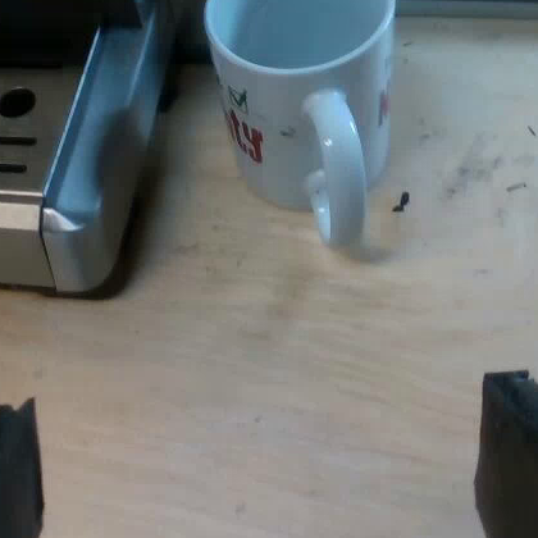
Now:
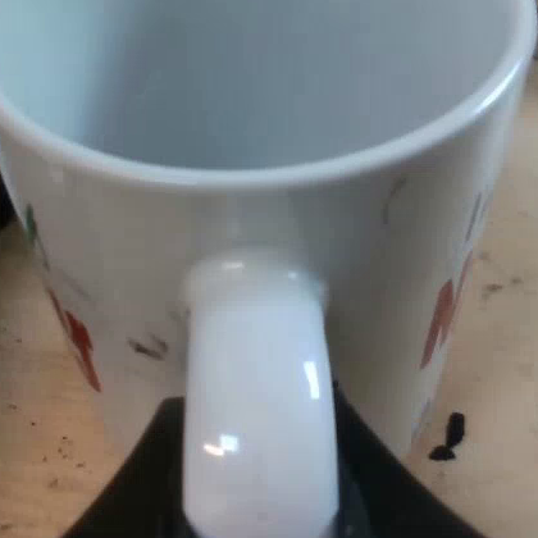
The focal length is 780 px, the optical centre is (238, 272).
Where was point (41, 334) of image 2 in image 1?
[196, 164]
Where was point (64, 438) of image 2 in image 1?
[217, 208]
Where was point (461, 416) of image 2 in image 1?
[407, 193]
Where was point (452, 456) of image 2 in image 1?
[403, 210]
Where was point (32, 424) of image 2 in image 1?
[199, 204]
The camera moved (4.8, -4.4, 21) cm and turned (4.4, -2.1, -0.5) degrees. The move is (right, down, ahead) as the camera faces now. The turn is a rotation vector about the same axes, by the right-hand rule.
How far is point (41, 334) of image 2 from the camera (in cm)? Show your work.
Same point in image 1: (196, 164)
Lens distortion: small
With the camera's turn undone = (196, 164) rotated by (-4.4, 2.1, 0.5) degrees = (226, 224)
Disparity in x = 226 − 41 = 185 px
Pixels from centre = 226 − 238 = -12 px
Depth = (focal length × move right − pixels from centre × move ahead) ÷ disparity = (780 × 4.8 − (-12) × 21) ÷ 185 = (3744 − (-252)) ÷ 185 = 3996 ÷ 185 = 21.6 cm
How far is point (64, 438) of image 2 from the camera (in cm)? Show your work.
Same point in image 1: (217, 208)
Lens distortion: small
With the camera's turn undone = (217, 208) rotated by (-4.4, 2.1, 0.5) degrees = (246, 268)
Disparity in x = 246 − 64 = 182 px
Pixels from centre = 246 − 238 = 8 px
Depth = (focal length × move right − pixels from centre × move ahead) ÷ disparity = (780 × 4.8 − 8 × 21) ÷ 182 = (3744 − 168) ÷ 182 = 3576 ÷ 182 = 19.6 cm
